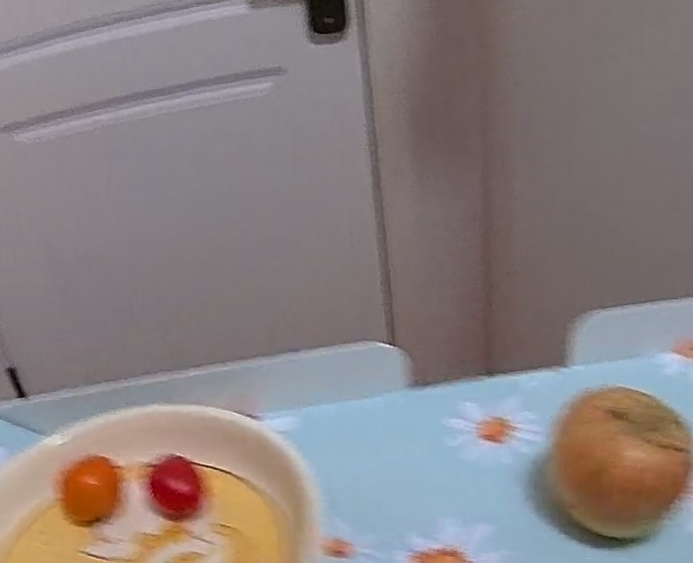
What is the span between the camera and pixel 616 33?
0.699 meters

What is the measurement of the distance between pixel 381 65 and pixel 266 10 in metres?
0.209

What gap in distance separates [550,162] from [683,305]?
22.00 inches

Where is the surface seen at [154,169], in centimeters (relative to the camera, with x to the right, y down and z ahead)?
(-32.5, -19.7, 125.2)

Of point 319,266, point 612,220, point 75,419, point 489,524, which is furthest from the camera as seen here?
point 319,266

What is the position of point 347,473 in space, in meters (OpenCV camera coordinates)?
(0.000, 0.102, 0.394)

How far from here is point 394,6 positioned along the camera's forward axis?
3.841ft

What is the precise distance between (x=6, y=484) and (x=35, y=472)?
0.019 meters

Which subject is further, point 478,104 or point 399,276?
point 399,276

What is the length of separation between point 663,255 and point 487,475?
15.66 inches

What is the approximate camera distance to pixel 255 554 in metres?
0.341

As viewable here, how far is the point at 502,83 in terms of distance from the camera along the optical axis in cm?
113.4

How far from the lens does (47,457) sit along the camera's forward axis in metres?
0.390

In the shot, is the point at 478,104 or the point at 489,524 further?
the point at 478,104

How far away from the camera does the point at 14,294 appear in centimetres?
131.8

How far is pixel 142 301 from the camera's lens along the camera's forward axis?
1.361m

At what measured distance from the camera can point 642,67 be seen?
660mm

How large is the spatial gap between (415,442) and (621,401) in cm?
12.5

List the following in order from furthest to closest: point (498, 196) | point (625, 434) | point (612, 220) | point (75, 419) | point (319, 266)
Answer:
1. point (319, 266)
2. point (498, 196)
3. point (612, 220)
4. point (75, 419)
5. point (625, 434)

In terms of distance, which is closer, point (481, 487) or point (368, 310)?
point (481, 487)

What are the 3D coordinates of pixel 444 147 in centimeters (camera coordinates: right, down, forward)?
(16.7, -23.5, 129.2)

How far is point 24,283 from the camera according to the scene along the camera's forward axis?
1.311 meters

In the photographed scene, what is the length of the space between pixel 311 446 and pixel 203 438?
0.061 m
